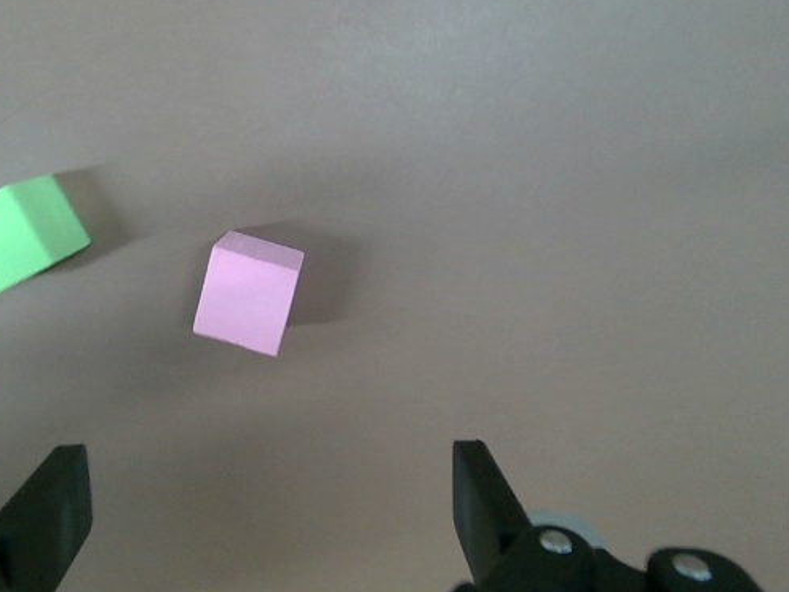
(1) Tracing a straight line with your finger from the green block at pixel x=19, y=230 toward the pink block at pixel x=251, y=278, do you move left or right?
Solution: right
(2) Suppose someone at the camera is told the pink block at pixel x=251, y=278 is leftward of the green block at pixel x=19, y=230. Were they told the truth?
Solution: no
